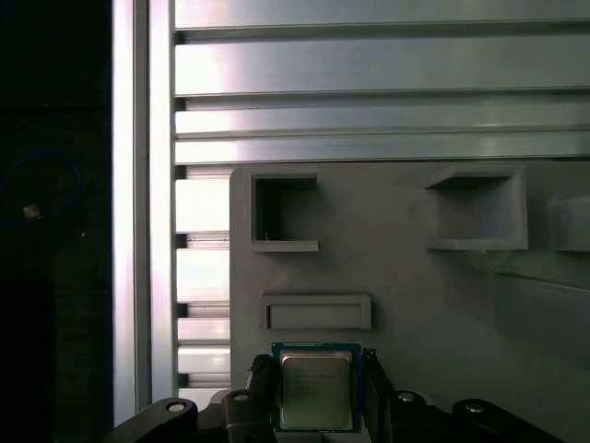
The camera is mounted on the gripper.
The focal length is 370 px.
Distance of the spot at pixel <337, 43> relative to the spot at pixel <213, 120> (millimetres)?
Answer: Around 85 mm, point to point.
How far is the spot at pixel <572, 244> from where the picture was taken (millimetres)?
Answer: Estimated at 185 mm.
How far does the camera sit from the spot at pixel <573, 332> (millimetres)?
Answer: 139 mm.
